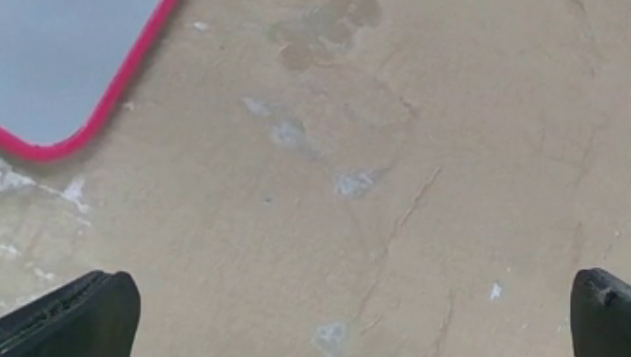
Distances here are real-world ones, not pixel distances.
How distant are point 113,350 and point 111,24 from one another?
185 millimetres

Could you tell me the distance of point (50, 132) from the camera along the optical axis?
0.289m

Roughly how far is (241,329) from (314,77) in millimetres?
116

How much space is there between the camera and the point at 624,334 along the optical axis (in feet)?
0.369

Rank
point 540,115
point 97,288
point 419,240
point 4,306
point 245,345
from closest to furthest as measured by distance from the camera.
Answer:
point 97,288 < point 4,306 < point 245,345 < point 419,240 < point 540,115

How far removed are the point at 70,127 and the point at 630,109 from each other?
0.283 m

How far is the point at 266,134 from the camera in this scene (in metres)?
0.341

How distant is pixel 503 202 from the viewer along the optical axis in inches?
14.59

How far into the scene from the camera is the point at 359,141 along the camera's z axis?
1.160 ft

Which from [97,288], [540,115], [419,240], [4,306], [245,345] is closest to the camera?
[97,288]

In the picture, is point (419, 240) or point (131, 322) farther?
point (419, 240)

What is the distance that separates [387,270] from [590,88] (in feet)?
0.496

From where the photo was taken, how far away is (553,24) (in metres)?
0.393

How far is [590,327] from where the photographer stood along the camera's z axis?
0.130 m

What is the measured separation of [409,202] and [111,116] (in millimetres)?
136

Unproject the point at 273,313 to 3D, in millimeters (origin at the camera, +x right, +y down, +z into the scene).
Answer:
(-17, 57, 332)

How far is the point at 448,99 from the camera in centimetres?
37.0

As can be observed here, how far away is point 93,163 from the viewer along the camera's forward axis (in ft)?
1.048

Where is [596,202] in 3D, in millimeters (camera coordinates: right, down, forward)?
(146, 13, 386)

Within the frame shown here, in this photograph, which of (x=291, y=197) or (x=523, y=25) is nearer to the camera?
(x=291, y=197)

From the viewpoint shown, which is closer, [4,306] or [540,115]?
[4,306]

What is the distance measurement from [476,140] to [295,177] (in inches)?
3.71

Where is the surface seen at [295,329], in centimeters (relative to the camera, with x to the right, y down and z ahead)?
(-0.8, 6.5, 33.4)
